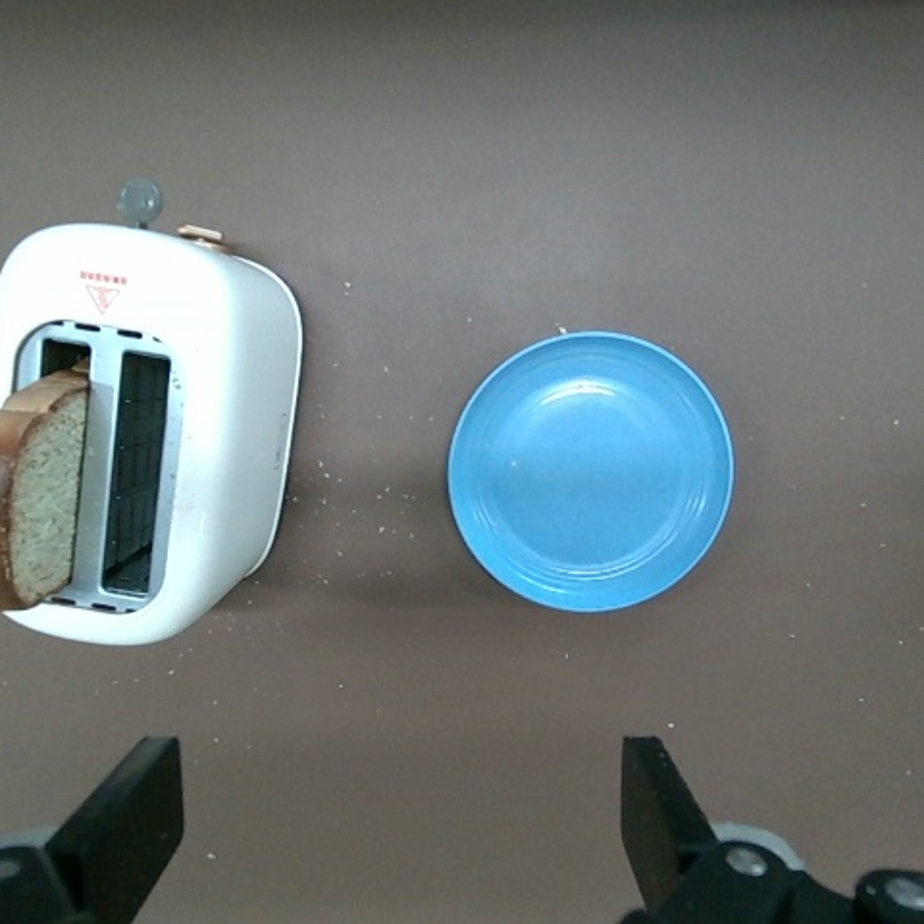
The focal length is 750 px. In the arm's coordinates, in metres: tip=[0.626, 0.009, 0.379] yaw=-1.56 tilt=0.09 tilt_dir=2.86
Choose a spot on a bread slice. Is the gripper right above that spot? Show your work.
Bread slice: at (27, 447)
Going straight down, the gripper lands at: (450, 468)
Gap right in the image ≈ -0.180 m
Gap up in the image ≈ 0.046 m
Image right, in the arm's axes = (cos(yaw), sin(yaw)) = (cos(-1.56), sin(-1.56)) = (0.011, -1.000)
Image up, in the arm's axes = (-sin(yaw), cos(yaw)) = (1.000, 0.011)
Move = gap right · image right + gap up · image up = -0.180 · (0.011, -1.000) + 0.046 · (1.000, 0.011) = (0.044, 0.181) m
Target = tip + move = (0.626, 0.009) + (0.044, 0.181) = (0.670, 0.190) m
Distance to move = √(0.044² + 0.181²) = 0.186 m
Lined up (within 0.02 m)? 0.186 ≥ 0.02, so no
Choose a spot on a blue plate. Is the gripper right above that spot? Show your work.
Blue plate: at (591, 466)
Going straight down, the gripper lands at: (450, 468)
Gap right in the image ≈ 0.101 m
Gap up in the image ≈ -0.003 m
Image right, in the arm's axes = (cos(yaw), sin(yaw)) = (cos(-1.56), sin(-1.56)) = (0.011, -1.000)
Image up, in the arm's axes = (-sin(yaw), cos(yaw)) = (1.000, 0.011)
Move = gap right · image right + gap up · image up = 0.101 · (0.011, -1.000) + (-0.003) · (1.000, 0.011) = (-0.002, -0.101) m
Target = tip + move = (0.626, 0.009) + (-0.002, -0.101) = (0.624, -0.092) m
Distance to move = √((-0.002)² + (-0.101)²) = 0.101 m
Lined up (within 0.02 m)? 0.101 ≥ 0.02, so no
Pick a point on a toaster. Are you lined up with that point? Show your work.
Toaster: at (185, 332)
Going straight down, the gripper lands at: (450, 468)
Gap right in the image ≈ -0.127 m
Gap up in the image ≈ 0.095 m
Image right, in the arm's axes = (cos(yaw), sin(yaw)) = (cos(-1.56), sin(-1.56)) = (0.011, -1.000)
Image up, in the arm's axes = (-sin(yaw), cos(yaw)) = (1.000, 0.011)
Move = gap right · image right + gap up · image up = -0.127 · (0.011, -1.000) + 0.095 · (1.000, 0.011) = (0.094, 0.128) m
Target = tip + move = (0.626, 0.009) + (0.094, 0.128) = (0.720, 0.137) m
Distance to move = √(0.094² + 0.128²) = 0.159 m
Lined up (within 0.02 m)? 0.159 ≥ 0.02, so no
